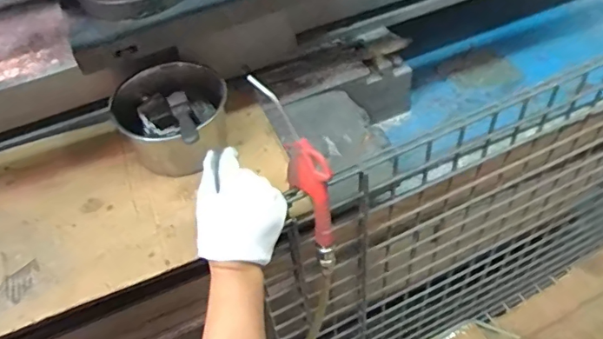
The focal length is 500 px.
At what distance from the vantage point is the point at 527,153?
0.76 metres

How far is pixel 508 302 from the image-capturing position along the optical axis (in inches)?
48.96

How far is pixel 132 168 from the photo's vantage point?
0.70 m

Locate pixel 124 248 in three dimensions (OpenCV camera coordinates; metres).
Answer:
(-0.220, 0.098, 0.623)

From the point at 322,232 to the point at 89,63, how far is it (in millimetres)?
348

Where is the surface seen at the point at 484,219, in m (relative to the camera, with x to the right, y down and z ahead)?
(0.309, 0.085, 0.846)

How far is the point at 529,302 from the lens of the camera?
4.075 feet

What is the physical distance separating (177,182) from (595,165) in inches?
28.84

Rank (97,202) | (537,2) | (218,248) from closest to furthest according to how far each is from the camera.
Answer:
(218,248)
(97,202)
(537,2)

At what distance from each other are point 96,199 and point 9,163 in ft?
0.51

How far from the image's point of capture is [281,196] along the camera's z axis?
1.775ft

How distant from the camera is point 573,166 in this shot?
858 millimetres

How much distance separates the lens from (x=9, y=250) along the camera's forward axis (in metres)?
0.63

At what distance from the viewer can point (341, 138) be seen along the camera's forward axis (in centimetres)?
75.6

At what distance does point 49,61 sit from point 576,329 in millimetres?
1190

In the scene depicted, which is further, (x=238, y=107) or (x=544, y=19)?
(x=544, y=19)

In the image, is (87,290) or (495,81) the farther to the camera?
(495,81)

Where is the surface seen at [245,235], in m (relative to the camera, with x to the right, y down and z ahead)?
(-0.058, 0.069, 0.518)

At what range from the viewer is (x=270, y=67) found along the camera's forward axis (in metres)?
0.83

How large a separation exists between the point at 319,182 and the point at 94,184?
1.111 feet

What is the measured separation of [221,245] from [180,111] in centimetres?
23.8

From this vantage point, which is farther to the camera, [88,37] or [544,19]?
[544,19]

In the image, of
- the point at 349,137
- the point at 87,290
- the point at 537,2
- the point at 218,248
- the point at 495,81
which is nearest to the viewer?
the point at 218,248
